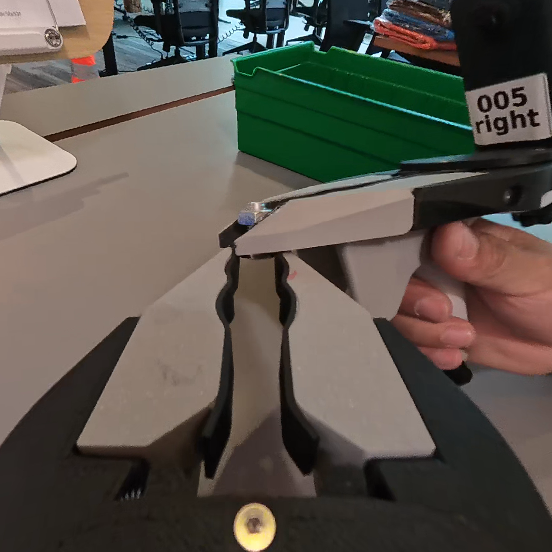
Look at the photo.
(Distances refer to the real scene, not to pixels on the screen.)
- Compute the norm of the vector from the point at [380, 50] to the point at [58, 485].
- 303.1 cm
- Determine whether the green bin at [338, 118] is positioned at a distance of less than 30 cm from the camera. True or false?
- False
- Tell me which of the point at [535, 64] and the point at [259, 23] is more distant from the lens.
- The point at [259, 23]
